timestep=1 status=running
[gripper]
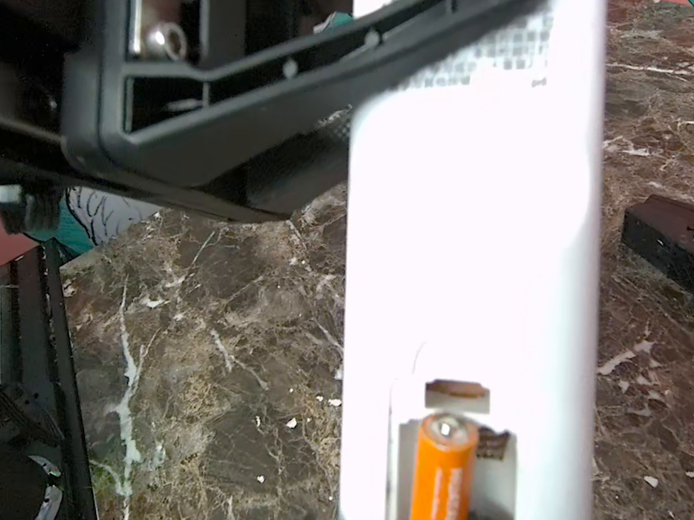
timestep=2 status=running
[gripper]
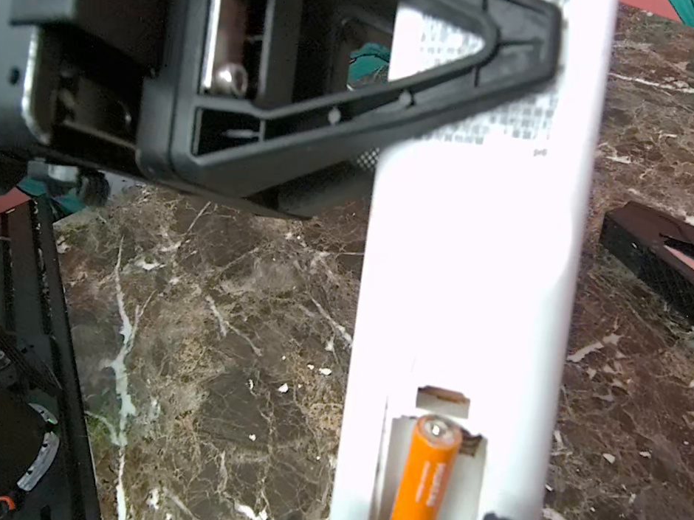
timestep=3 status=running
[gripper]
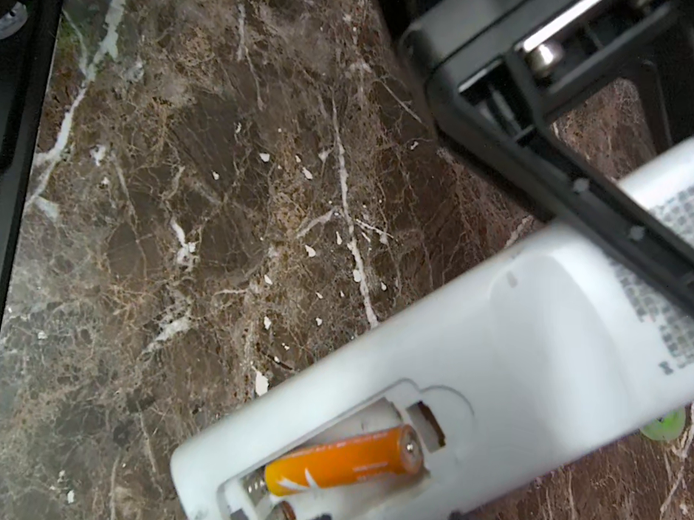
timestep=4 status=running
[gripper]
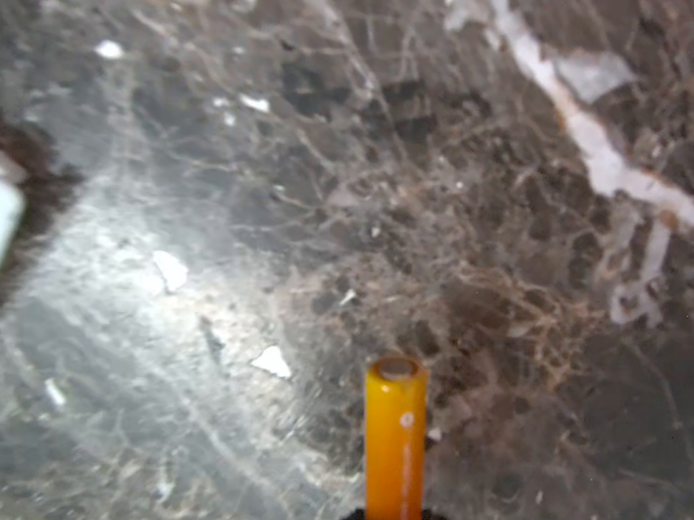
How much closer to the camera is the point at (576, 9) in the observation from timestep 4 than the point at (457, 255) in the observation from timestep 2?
2.2cm
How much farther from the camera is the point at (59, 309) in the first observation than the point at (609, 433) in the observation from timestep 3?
38.6cm
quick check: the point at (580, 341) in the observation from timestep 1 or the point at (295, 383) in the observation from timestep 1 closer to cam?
the point at (580, 341) in the observation from timestep 1
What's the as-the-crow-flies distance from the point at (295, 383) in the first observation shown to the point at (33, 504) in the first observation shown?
about 17.0cm
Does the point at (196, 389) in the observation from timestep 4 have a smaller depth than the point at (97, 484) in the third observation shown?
yes
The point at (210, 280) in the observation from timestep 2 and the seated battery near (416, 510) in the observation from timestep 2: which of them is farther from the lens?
the point at (210, 280) in the observation from timestep 2
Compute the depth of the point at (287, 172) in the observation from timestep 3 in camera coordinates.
about 35.3cm
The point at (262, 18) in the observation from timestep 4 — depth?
about 9.4cm
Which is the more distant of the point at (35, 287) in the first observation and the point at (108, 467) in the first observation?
the point at (35, 287) in the first observation
